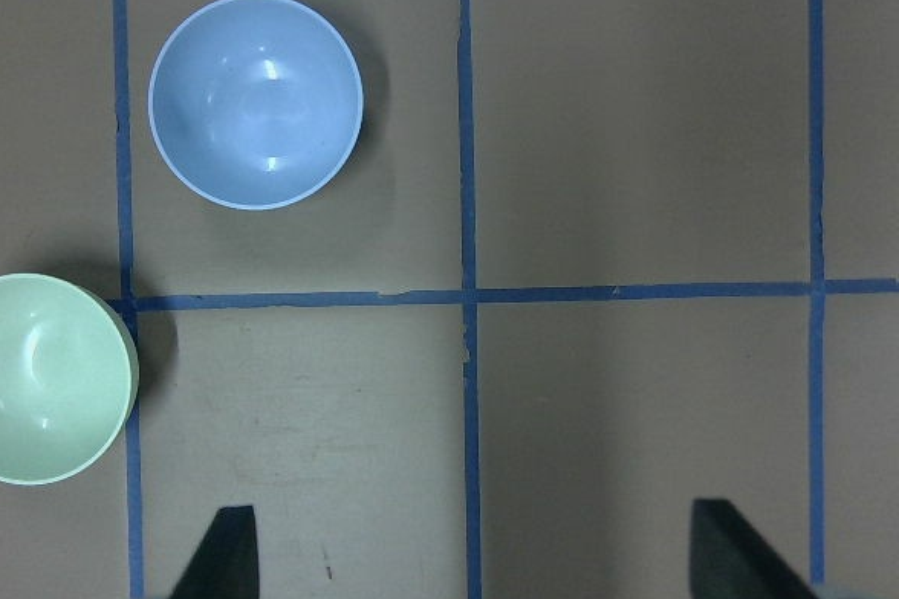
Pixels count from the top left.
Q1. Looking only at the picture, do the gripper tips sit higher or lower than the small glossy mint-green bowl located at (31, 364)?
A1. lower

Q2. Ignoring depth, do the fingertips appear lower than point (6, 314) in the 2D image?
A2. yes

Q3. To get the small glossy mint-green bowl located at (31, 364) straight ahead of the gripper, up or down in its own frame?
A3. down

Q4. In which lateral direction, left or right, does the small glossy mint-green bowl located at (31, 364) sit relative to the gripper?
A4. left

